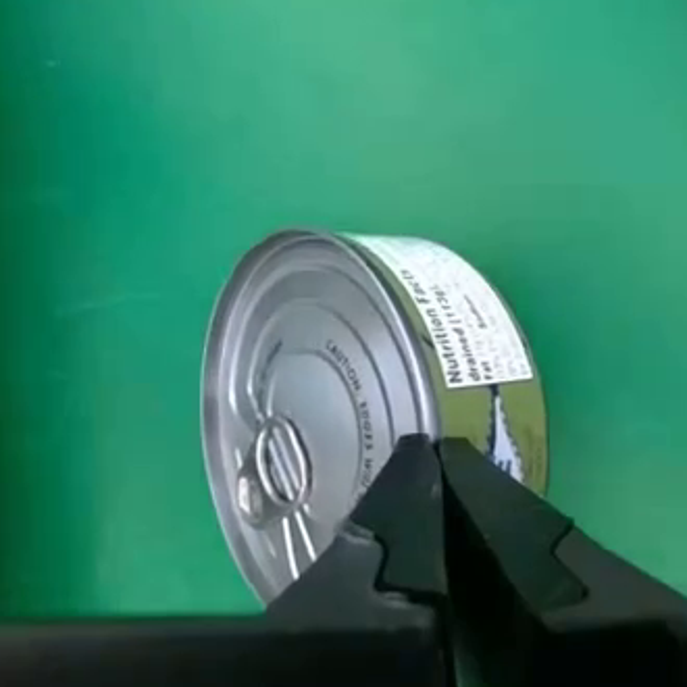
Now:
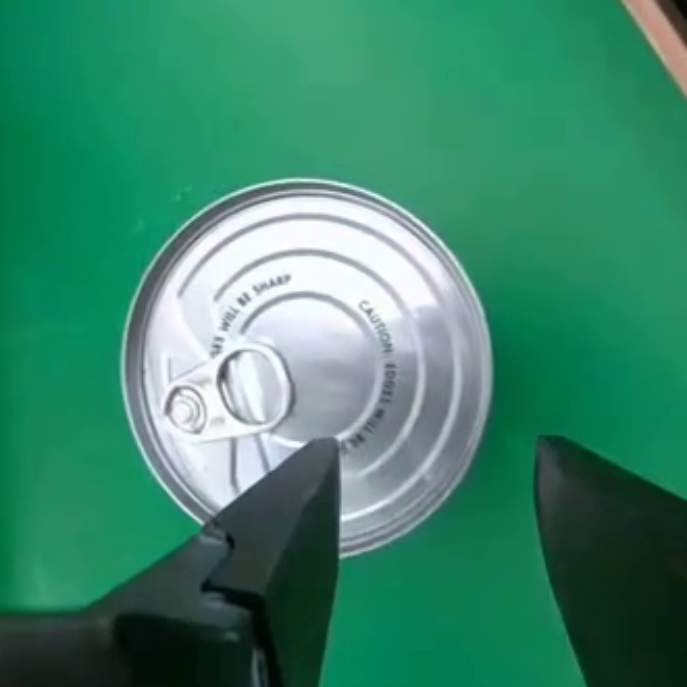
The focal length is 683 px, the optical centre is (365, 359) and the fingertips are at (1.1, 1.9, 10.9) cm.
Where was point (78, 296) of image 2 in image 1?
[159, 261]
